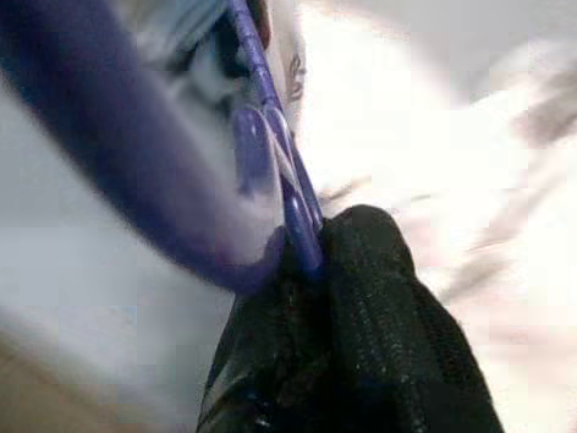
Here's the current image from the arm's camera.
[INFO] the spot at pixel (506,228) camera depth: 11.7 inches
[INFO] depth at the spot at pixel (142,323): 8.4 inches
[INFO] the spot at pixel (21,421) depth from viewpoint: 34.2 inches
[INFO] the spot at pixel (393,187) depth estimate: 11.8 inches
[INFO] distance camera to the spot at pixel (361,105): 11.9 inches
